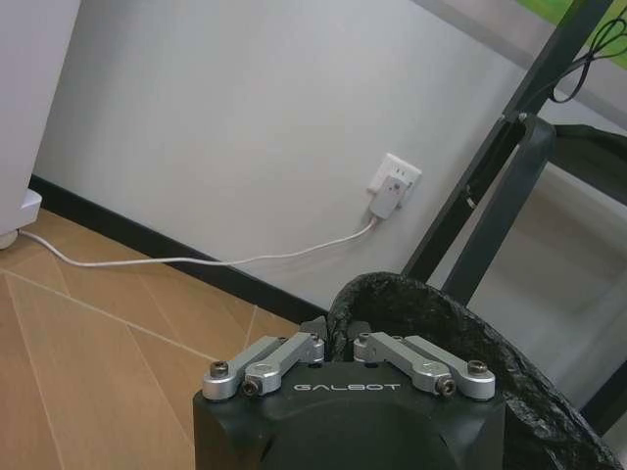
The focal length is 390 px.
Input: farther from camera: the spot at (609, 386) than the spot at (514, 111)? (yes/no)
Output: yes
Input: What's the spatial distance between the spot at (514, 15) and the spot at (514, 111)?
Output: 8.8 inches
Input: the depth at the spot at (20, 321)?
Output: 21.3 inches
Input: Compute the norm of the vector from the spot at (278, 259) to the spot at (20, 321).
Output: 18.4 inches
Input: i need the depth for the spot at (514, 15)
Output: 27.7 inches
